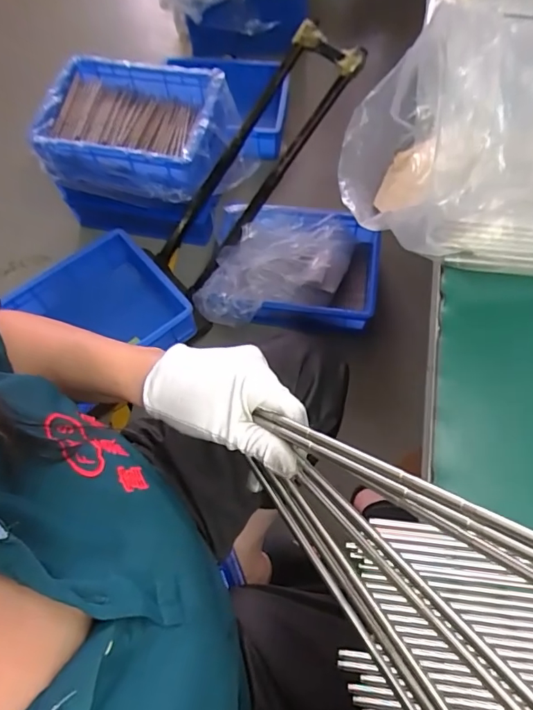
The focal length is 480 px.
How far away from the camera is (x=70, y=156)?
105.2 cm

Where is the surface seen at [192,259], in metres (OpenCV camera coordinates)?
(-0.198, -0.255, 1.298)

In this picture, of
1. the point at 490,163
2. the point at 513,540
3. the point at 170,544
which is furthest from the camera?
the point at 490,163

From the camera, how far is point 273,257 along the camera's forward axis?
1136 mm

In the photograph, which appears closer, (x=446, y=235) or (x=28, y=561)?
(x=28, y=561)

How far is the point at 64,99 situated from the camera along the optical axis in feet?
3.525

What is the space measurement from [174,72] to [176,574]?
113.4 centimetres

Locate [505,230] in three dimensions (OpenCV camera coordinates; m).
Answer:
(0.216, -0.112, 0.438)

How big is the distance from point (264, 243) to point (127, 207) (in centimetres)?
33.6

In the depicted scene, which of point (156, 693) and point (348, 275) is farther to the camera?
point (348, 275)

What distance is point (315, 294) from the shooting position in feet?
3.871

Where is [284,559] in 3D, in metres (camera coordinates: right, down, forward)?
(0.029, 0.340, 0.805)

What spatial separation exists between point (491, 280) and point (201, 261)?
95.8cm

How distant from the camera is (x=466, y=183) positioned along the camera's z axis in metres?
0.371

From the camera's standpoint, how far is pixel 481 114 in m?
0.361

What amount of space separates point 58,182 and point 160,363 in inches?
38.04

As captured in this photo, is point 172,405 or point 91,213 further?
point 91,213

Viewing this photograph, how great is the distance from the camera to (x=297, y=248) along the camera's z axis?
1149 mm

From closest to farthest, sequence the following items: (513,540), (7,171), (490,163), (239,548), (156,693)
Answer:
1. (513,540)
2. (156,693)
3. (490,163)
4. (239,548)
5. (7,171)

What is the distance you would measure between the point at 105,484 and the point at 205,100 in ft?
3.514

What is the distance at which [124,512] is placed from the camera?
274 mm

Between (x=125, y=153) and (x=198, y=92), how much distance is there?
0.237 meters

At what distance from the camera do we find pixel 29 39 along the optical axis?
1.536 metres
